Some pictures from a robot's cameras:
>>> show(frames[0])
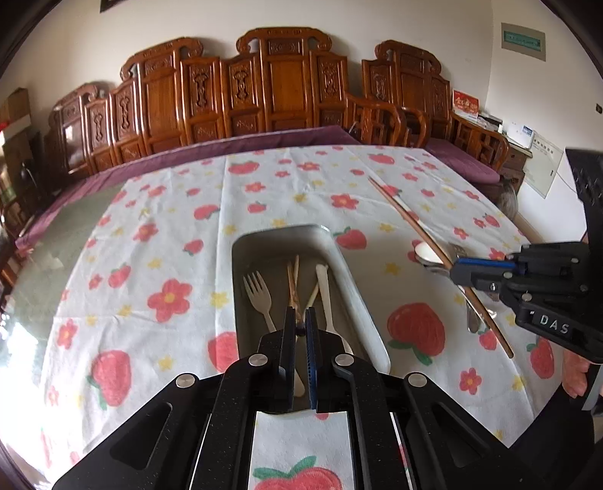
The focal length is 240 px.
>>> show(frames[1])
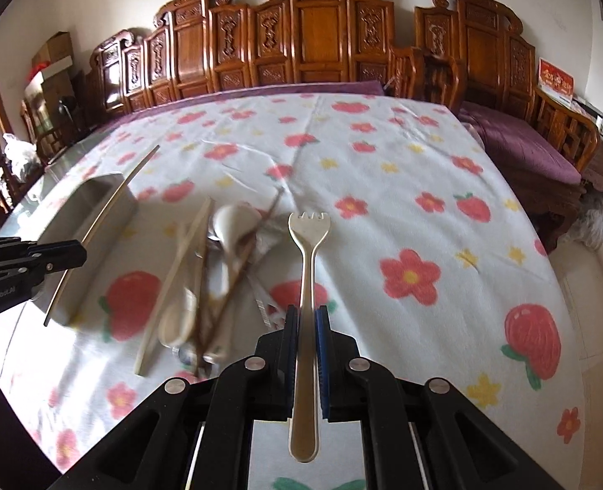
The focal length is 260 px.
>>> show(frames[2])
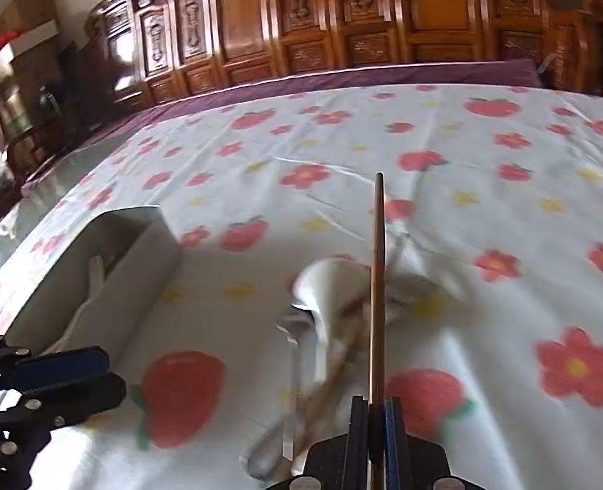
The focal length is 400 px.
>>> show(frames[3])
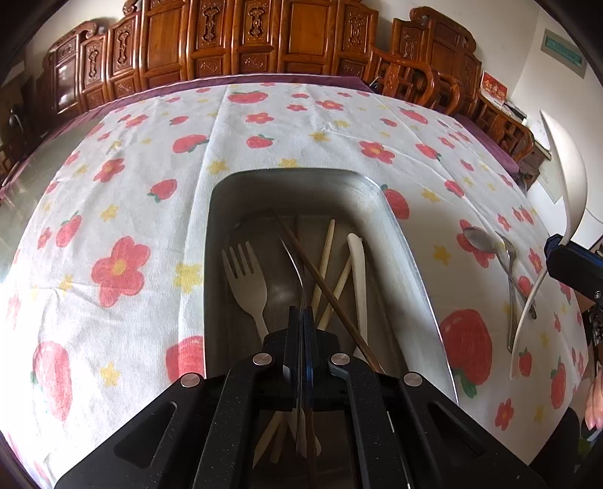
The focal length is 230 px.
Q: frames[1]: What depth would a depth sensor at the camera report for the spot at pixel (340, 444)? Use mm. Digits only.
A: 124
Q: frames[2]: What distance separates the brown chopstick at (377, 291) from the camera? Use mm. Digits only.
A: 144
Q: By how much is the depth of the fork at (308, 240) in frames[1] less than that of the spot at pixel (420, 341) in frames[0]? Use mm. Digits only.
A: 81
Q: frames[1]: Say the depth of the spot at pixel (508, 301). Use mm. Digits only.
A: 173
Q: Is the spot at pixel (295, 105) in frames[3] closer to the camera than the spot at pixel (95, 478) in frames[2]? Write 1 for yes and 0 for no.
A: 0
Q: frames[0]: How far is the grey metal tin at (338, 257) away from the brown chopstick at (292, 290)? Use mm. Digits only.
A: 68
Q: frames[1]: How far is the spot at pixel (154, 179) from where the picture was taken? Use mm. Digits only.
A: 352
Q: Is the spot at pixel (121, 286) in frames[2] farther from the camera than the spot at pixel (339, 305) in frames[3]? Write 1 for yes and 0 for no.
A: 1
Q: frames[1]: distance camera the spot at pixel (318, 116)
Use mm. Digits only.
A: 447
